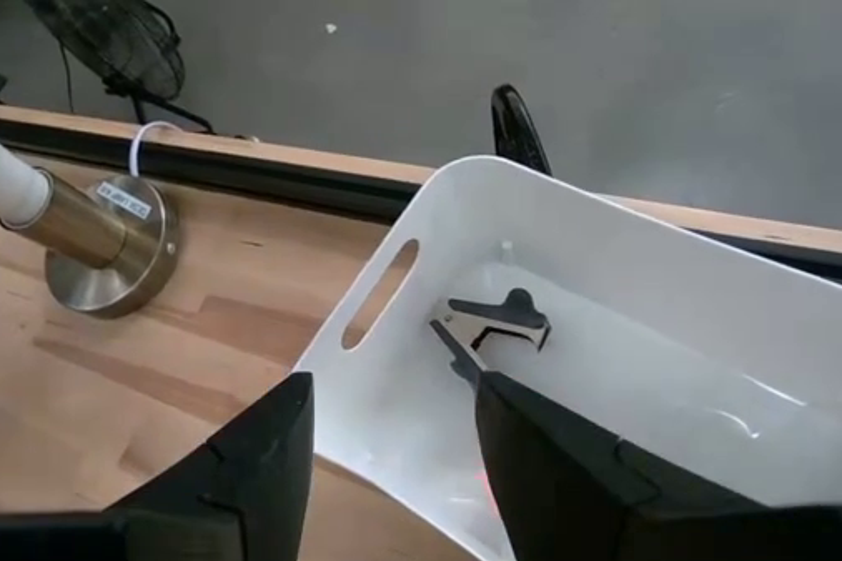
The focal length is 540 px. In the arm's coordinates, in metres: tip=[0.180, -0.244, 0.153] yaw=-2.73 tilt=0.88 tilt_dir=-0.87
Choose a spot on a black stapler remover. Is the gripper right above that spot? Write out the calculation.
Black stapler remover: pixel (498, 320)
Where the gripper would land: (491, 489)
Offset right in the image ≈ 0.014 m
Offset up in the image ≈ 0.071 m
Image right, in the arm's axes = (cos(yaw), sin(yaw)) = (cos(-2.73), sin(-2.73)) = (-0.916, -0.400)
Image up, in the arm's axes = (-sin(yaw), cos(yaw)) = (0.400, -0.916)
Move = offset right · image right + offset up · image up = 0.014 · (-0.916, -0.400) + 0.071 · (0.400, -0.916) = (0.016, -0.071) m
Target = tip + move = (0.180, -0.244) + (0.016, -0.071) = (0.196, -0.315) m
Length of the move = √(0.016² + (-0.071)²) = 0.073 m
Lined up (within 0.02 m)? 0.073 ≥ 0.02, so no
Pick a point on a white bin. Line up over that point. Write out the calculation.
White bin: pixel (674, 317)
Where the gripper would land: (491, 489)
Offset right in the image ≈ 0.086 m
Offset up in the image ≈ 0.063 m
Image right, in the arm's axes = (cos(yaw), sin(yaw)) = (cos(-2.73), sin(-2.73)) = (-0.916, -0.400)
Image up, in the arm's axes = (-sin(yaw), cos(yaw)) = (0.400, -0.916)
Move = offset right · image right + offset up · image up = 0.086 · (-0.916, -0.400) + 0.063 · (0.400, -0.916) = (-0.054, -0.092) m
Target = tip + move = (0.180, -0.244) + (-0.054, -0.092) = (0.126, -0.336) m
Length of the move = √((-0.054)² + (-0.092)²) = 0.107 m
Lined up to begin with (within 0.02 m)? 0.107 ≥ 0.02, so no
